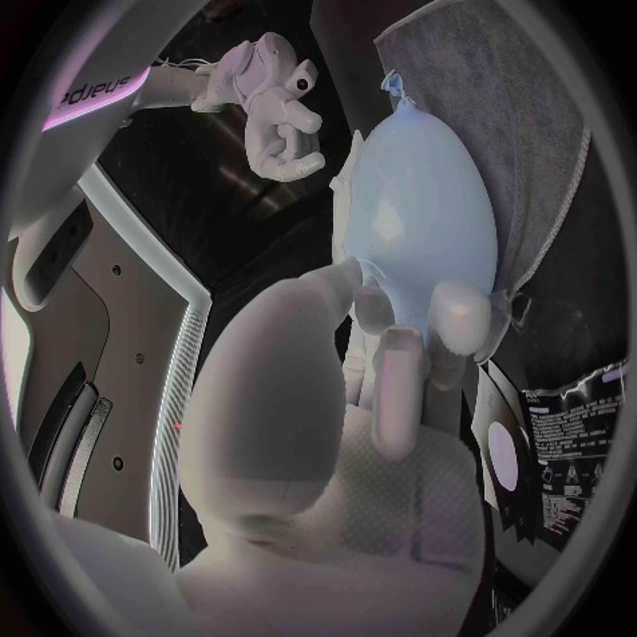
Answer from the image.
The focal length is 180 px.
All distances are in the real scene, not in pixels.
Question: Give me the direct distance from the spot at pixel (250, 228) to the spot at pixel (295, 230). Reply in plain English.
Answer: Close to 0.31 m.

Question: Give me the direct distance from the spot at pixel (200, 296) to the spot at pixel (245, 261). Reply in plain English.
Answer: Close to 0.50 m.

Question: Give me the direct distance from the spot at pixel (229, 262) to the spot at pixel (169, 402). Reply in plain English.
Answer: Close to 0.99 m.

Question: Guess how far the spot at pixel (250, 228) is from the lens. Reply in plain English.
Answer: It's about 1.16 m away.

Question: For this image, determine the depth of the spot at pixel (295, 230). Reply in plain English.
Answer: Close to 1.24 m.

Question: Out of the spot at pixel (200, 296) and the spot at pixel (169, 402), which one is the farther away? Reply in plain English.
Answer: Probably the spot at pixel (200, 296).

